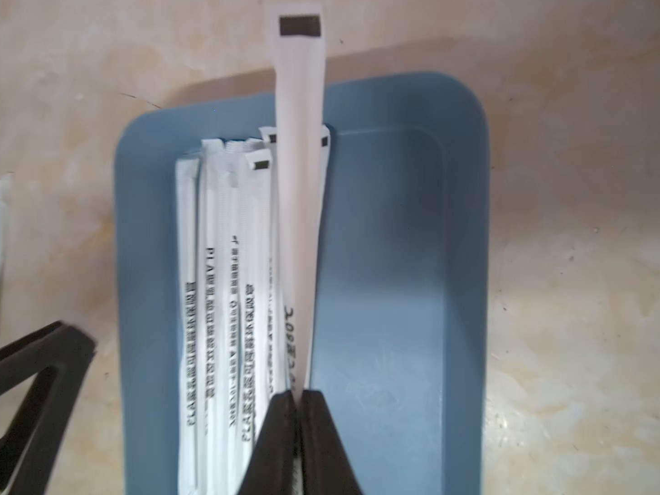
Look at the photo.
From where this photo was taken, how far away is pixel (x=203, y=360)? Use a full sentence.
The depth of pixel (x=203, y=360) is 0.190 meters.
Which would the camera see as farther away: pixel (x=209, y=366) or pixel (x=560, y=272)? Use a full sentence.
Between pixel (x=209, y=366) and pixel (x=560, y=272), the object deeper in the scene is pixel (x=209, y=366).
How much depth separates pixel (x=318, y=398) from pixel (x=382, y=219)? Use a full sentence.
Measured from the camera, pixel (x=382, y=219) sits behind pixel (x=318, y=398) by 0.083 meters.
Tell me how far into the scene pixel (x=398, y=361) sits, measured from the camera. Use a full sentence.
The distance between the lens and pixel (x=398, y=361) is 0.174 meters.
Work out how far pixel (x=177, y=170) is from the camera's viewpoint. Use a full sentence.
Seen from the camera, pixel (x=177, y=170) lies at a depth of 0.191 meters.
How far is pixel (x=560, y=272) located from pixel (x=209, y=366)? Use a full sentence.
A string stretched from pixel (x=560, y=272) to pixel (x=209, y=366) would measure 0.198 meters.
